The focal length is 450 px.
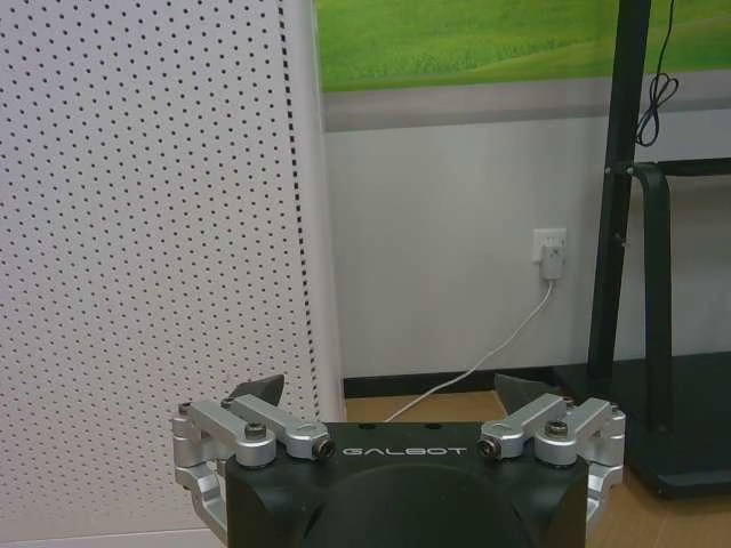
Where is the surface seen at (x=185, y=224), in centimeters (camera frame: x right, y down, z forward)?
(-22.5, -7.0, 55.6)

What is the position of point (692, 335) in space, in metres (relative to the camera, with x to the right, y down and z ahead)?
(0.861, 0.143, 1.174)

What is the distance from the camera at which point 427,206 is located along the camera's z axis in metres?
1.072

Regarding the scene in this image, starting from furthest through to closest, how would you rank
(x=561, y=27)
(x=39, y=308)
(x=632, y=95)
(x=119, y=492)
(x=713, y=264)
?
1. (x=713, y=264)
2. (x=561, y=27)
3. (x=632, y=95)
4. (x=119, y=492)
5. (x=39, y=308)

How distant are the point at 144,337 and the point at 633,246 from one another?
1.097 metres

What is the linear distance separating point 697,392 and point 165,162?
1.138 meters

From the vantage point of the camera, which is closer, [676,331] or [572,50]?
[572,50]

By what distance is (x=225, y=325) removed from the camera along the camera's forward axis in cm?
59.2

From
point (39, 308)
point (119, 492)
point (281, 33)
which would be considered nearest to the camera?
point (281, 33)

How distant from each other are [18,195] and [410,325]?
0.845 m

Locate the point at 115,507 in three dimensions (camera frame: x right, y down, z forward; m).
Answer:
(-0.376, 0.340, 0.667)

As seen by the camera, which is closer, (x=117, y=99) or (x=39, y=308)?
(x=117, y=99)

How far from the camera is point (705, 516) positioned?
773mm

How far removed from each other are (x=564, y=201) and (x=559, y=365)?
16.23 inches

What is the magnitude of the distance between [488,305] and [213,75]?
33.52 inches

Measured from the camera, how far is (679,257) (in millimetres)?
1116

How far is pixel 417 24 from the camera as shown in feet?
3.160

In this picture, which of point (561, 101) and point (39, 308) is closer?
point (39, 308)

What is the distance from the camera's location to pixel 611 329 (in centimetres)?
101.8

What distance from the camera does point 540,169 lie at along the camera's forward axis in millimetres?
1052

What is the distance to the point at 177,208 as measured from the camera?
55.1 centimetres

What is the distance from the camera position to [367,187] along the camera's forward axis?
1.057 metres

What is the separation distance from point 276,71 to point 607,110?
842mm
